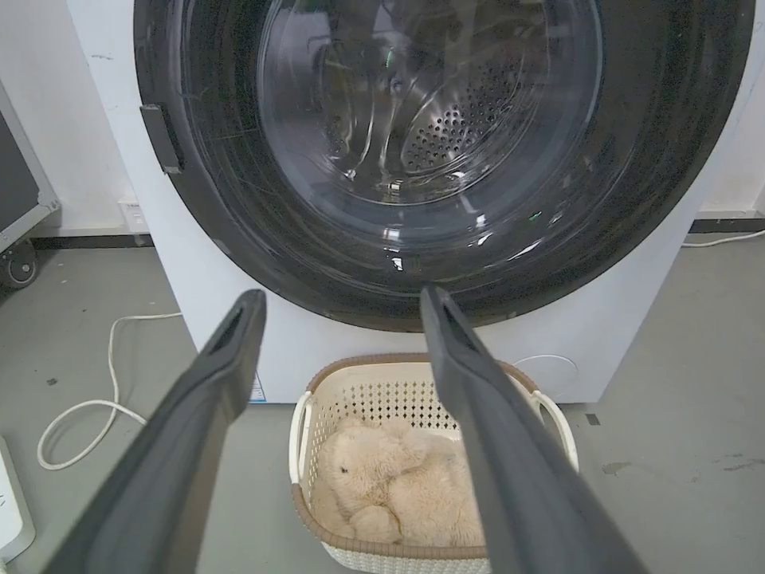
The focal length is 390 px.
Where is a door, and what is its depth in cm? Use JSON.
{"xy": [645, 160], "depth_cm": 33.4}
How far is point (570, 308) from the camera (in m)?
0.487
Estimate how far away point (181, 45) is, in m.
0.314
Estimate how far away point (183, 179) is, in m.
0.374
